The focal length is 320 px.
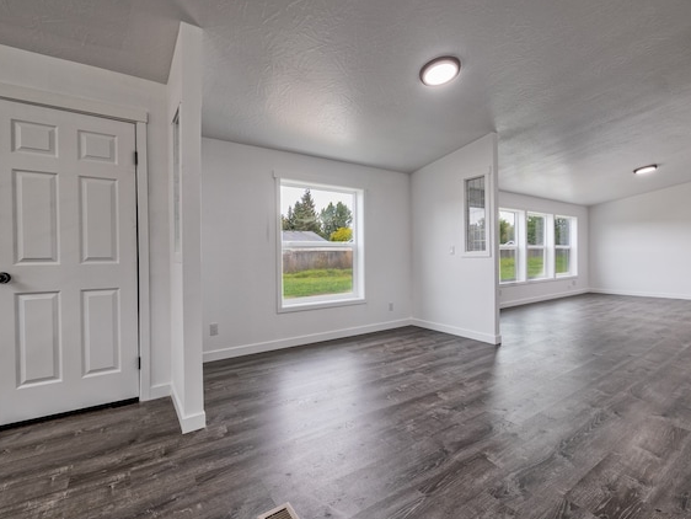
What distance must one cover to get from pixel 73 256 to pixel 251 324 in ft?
5.52

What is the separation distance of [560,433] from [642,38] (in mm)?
2802

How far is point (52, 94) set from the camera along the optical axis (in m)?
2.16

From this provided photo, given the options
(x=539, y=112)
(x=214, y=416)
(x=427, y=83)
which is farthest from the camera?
(x=539, y=112)

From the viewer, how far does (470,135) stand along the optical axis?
12.0 ft

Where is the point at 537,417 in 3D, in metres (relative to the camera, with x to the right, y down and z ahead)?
(1.27, 1.04, 2.03)

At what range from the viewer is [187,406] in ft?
6.50

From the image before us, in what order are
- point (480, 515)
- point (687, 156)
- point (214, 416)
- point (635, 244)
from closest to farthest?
point (480, 515)
point (214, 416)
point (687, 156)
point (635, 244)

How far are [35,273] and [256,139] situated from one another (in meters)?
2.13

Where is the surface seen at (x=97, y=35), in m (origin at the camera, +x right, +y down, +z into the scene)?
(-1.52, -1.38, 2.02)

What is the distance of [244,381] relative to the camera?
2.73 meters

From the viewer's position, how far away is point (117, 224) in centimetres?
235

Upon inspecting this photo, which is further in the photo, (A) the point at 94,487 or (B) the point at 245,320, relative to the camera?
(B) the point at 245,320

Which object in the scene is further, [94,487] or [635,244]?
[635,244]

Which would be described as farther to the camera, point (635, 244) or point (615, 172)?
point (635, 244)

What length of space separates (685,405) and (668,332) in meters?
2.68

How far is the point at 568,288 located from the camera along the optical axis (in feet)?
25.0

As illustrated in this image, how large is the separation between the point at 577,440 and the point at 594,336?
9.47ft

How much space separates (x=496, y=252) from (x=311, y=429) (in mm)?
2805

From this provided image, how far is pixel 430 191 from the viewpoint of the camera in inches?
174

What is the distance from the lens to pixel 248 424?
2.04m

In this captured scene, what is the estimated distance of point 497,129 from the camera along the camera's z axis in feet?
11.6

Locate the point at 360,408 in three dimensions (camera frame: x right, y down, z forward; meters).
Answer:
(0.11, 1.04, 2.21)
